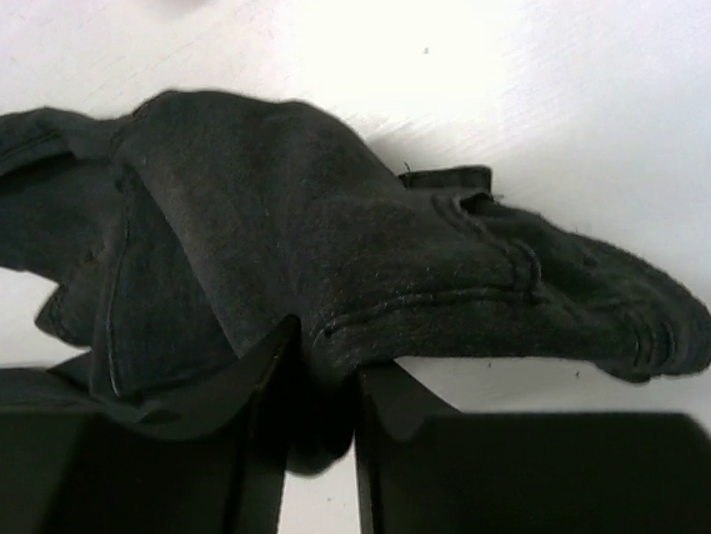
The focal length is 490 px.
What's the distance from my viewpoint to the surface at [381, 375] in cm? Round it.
Approximately 10cm
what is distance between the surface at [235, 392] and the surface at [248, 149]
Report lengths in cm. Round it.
Approximately 15cm
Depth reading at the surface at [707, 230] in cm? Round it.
Approximately 26cm
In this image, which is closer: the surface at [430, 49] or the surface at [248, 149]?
The surface at [248, 149]
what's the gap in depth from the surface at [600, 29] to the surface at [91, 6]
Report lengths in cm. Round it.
Approximately 9cm
